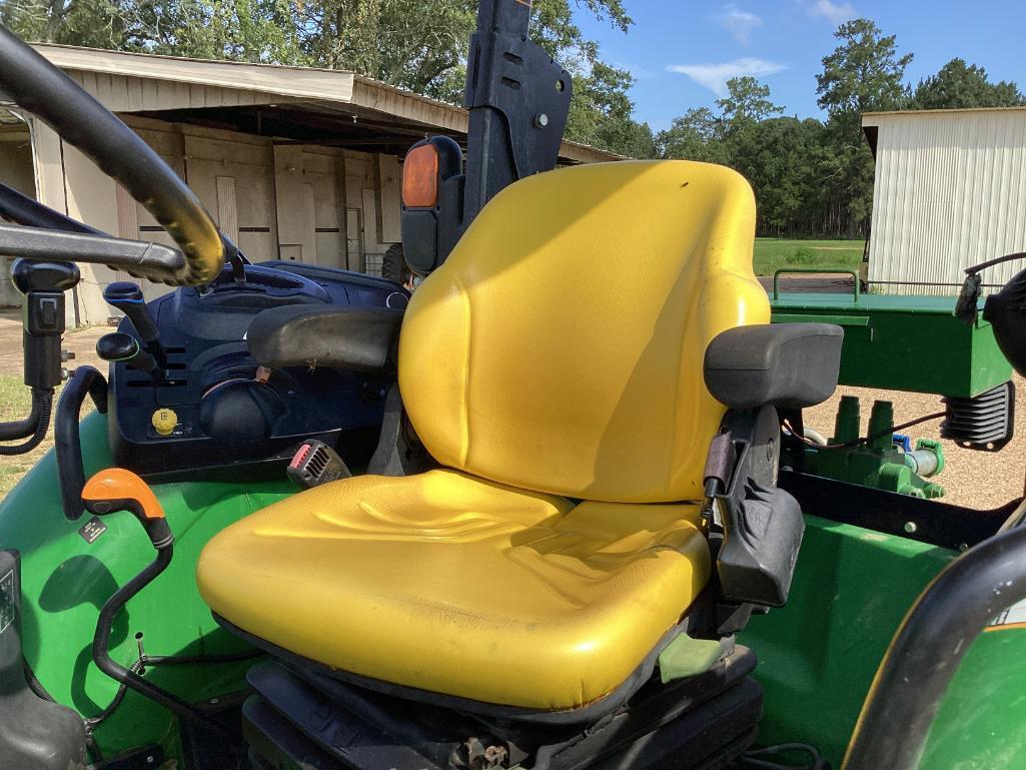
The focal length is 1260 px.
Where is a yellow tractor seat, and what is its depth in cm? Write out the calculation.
Position in the image: (527, 453)
Opposite edges: (366, 675), (728, 169)
Size in pixels = √((728 - 366)² + (675 - 169)²) = 622 px
Real size ≈ 72.0 cm
Depth = focal length × real size / size in pixels = 1260 × 72.0 / 622 = 145.9 cm
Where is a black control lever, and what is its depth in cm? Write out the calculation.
Position in the image: (136, 315)
Opposite edges: (115, 282), (166, 365)
Size in pixels = √((166 - 115)² + (365 - 282)²) = 97 px
Real size ≈ 11.4 cm
Depth = focal length × real size / size in pixels = 1260 × 11.4 / 97 = 148.1 cm
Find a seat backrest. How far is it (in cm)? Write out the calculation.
Position in the image: (584, 330)
Opposite edges: (445, 463), (741, 176)
Size in pixels = √((741 - 445)² + (463 - 176)²) = 412 px
Real size ≈ 50.4 cm
Depth = focal length × real size / size in pixels = 1260 × 50.4 / 412 = 154.1 cm
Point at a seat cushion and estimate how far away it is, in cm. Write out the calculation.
Position in the image: (460, 585)
Opposite edges: (198, 573), (695, 594)
Size in pixels = √((695 - 198)² + (594 - 573)²) = 497 px
Real size ≈ 49.1 cm
Depth = focal length × real size / size in pixels = 1260 × 49.1 / 497 = 124.5 cm
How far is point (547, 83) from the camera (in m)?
1.885
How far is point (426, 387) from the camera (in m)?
1.565
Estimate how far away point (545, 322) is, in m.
1.562
